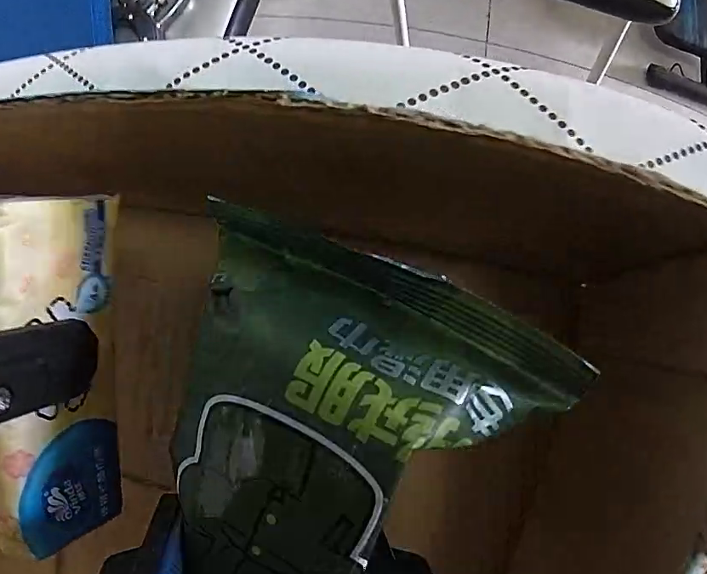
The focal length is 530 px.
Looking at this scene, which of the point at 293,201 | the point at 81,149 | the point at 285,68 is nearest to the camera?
the point at 81,149

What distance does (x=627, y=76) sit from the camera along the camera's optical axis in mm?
914

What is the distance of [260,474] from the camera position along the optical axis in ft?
0.293

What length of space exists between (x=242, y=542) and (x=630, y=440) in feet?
0.325

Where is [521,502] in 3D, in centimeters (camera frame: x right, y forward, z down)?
(6.7, 18.2, 7.9)

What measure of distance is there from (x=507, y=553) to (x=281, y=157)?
6.51 inches

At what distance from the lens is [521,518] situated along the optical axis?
0.181m

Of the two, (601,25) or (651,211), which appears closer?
(651,211)

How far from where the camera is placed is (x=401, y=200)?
13.3 centimetres

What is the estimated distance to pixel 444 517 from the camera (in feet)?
0.613

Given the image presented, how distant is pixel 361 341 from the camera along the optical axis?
0.089 metres

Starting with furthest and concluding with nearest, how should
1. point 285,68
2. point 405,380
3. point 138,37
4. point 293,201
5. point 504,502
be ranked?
1. point 138,37
2. point 285,68
3. point 504,502
4. point 293,201
5. point 405,380

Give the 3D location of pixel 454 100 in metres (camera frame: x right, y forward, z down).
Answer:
(0.043, 0.205, -0.077)

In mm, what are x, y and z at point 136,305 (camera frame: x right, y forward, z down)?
(-85, 195, 6)

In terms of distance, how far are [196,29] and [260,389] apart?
59.2 centimetres

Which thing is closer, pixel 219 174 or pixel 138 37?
pixel 219 174

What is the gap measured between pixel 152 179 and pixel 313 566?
0.119 m

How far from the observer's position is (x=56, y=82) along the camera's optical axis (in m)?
0.229

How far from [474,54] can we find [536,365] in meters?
1.018

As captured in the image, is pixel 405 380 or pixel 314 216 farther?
pixel 314 216

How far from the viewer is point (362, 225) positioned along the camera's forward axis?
169 millimetres

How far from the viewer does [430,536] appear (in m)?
0.186

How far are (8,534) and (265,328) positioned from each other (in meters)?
0.090
